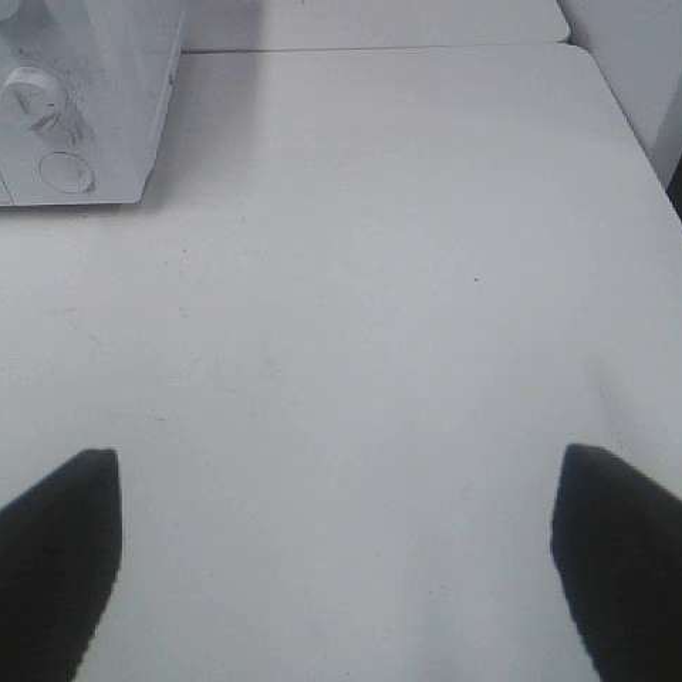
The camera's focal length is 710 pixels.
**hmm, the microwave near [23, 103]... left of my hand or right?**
left

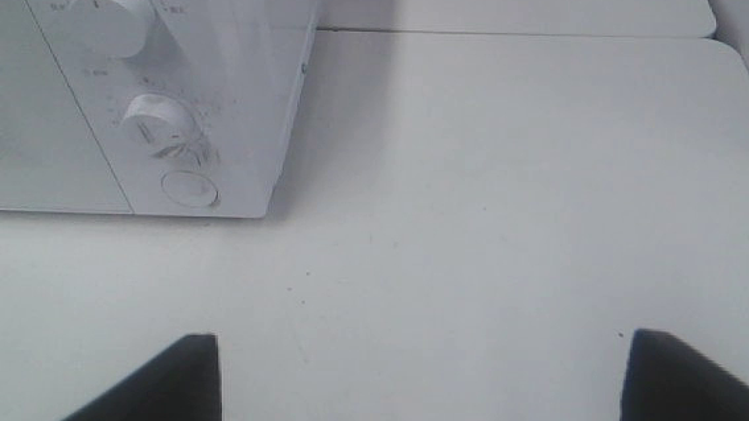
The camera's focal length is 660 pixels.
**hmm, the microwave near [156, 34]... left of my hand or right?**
left

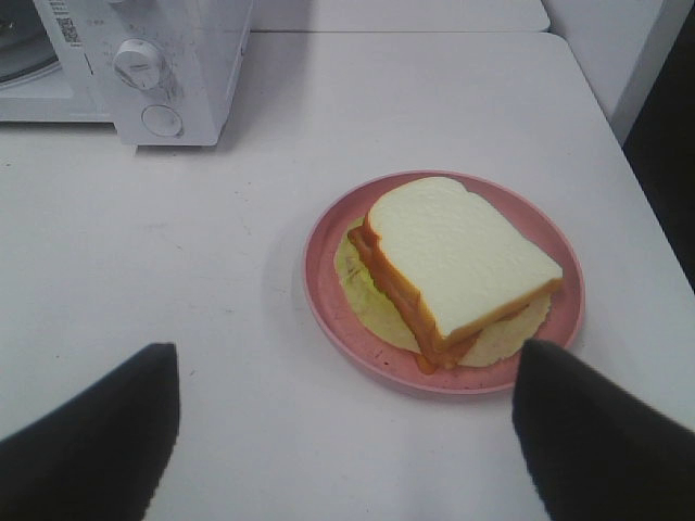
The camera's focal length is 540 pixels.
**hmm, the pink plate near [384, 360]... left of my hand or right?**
right

